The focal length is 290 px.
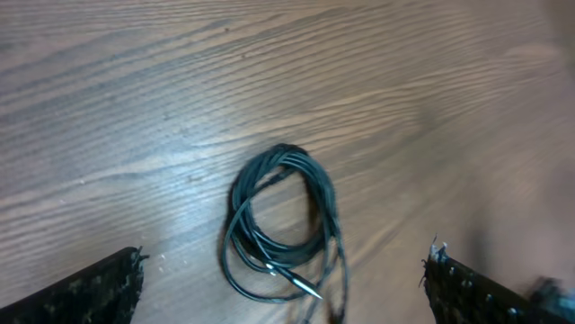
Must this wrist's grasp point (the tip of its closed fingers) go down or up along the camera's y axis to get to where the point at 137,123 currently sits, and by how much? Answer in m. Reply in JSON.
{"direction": "up", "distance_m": 0.068}

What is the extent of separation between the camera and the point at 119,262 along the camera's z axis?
0.268ft

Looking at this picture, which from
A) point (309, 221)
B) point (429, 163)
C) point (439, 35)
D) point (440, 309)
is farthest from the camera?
point (439, 35)

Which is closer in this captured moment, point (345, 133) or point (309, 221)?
point (309, 221)

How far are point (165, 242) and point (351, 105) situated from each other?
258mm

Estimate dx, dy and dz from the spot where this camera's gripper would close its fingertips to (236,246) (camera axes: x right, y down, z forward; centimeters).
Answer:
(-4.7, 4.3, 17.2)

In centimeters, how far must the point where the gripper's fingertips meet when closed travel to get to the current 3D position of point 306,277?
22.0

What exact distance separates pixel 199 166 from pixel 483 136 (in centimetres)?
44.7

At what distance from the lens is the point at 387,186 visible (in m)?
0.365

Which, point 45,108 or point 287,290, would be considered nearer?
point 45,108

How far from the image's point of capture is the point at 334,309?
0.304m

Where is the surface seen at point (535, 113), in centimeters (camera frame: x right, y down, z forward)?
(47.4, -9.3, 55.3)

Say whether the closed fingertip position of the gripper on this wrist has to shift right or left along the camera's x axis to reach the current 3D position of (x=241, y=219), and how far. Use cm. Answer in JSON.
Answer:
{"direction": "left", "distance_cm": 4.2}

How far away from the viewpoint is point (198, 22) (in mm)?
300

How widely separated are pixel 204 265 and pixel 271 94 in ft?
0.606

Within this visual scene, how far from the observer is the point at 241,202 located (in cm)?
27.1

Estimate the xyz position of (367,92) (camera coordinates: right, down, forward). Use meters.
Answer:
(0.104, -0.092, 0.381)

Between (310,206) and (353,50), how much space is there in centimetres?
21.6

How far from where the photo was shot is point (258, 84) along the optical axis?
0.316 metres

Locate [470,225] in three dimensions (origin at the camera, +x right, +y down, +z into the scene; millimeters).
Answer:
(260, 90, 415)

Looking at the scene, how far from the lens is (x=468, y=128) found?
456 mm

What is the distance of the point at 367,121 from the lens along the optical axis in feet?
1.220

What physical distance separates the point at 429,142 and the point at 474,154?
0.323 ft

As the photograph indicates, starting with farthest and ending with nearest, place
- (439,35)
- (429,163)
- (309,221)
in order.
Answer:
1. (439,35)
2. (429,163)
3. (309,221)

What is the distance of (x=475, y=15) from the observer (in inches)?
20.85

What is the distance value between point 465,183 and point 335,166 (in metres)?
0.229

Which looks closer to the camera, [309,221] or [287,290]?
[287,290]
